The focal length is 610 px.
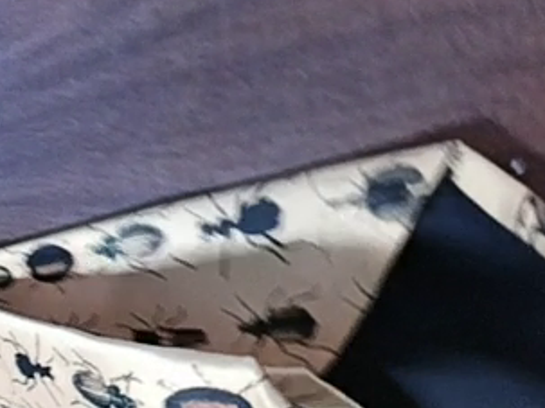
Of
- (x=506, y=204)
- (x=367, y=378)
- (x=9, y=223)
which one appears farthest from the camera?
(x=9, y=223)

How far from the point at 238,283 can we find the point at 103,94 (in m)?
0.059

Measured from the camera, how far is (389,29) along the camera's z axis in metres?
0.111

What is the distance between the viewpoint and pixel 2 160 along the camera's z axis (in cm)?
17.8

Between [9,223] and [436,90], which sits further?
[9,223]

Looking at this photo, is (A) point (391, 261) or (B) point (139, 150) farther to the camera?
(B) point (139, 150)

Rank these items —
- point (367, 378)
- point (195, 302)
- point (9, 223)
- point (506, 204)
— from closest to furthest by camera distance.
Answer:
1. point (506, 204)
2. point (367, 378)
3. point (195, 302)
4. point (9, 223)

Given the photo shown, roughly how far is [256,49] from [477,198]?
5.6 cm

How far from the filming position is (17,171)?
0.175 m

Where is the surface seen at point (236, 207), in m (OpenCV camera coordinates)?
(-0.008, 0.001, 0.134)

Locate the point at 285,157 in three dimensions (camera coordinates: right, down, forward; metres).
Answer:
(0.003, -0.010, 0.128)

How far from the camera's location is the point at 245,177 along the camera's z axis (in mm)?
134

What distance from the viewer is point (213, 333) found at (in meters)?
0.144

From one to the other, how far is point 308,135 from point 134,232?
0.177 feet

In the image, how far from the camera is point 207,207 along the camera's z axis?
138mm

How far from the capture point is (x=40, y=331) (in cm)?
16.3

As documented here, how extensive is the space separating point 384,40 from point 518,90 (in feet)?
0.090

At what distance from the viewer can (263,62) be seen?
0.413 ft

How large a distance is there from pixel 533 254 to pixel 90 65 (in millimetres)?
115

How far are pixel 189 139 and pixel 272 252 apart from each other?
0.033m

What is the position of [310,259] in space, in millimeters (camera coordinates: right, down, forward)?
(8, 11, 125)

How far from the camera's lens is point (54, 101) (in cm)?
16.1

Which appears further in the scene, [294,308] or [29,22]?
[29,22]
